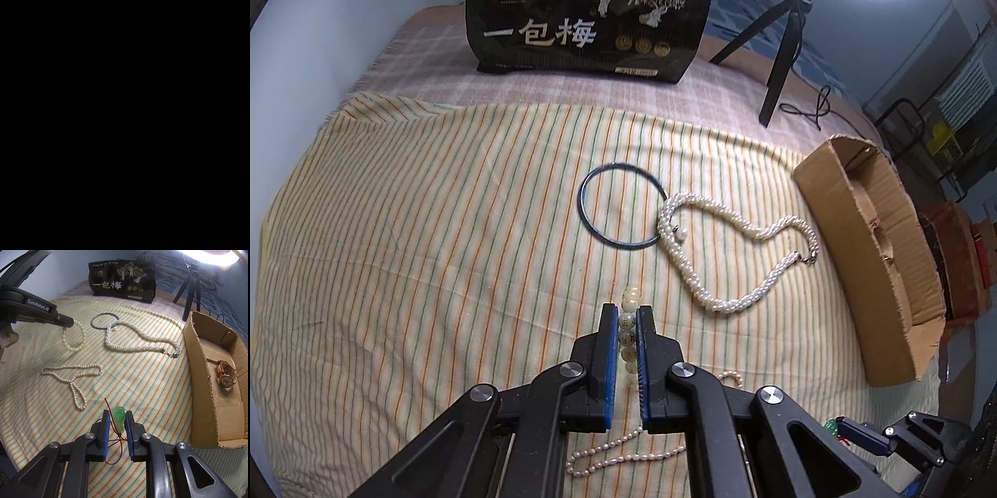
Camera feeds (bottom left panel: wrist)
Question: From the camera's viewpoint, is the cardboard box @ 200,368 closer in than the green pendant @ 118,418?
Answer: no

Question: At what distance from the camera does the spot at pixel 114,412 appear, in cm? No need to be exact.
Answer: around 12 centimetres

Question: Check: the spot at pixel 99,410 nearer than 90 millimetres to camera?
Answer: no

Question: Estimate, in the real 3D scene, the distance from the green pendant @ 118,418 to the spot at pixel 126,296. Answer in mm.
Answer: around 386 millimetres

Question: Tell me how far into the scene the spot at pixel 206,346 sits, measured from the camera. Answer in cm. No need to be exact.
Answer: around 23 centimetres

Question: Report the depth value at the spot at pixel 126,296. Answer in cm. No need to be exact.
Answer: around 34 centimetres

